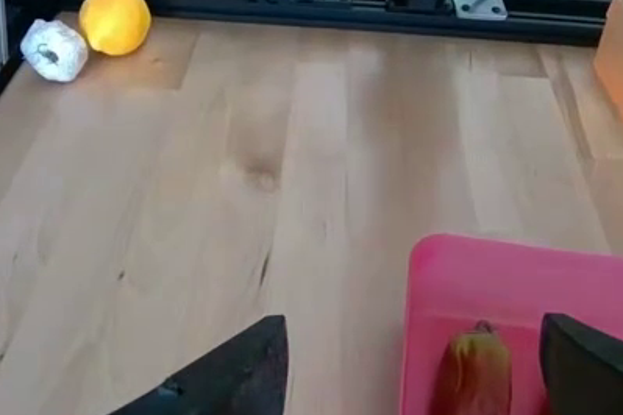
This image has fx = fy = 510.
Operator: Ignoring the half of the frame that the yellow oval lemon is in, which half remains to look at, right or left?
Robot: Right.
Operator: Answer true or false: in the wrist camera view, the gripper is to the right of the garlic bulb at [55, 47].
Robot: True.
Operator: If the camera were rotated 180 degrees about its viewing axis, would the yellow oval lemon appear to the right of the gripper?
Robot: Yes.
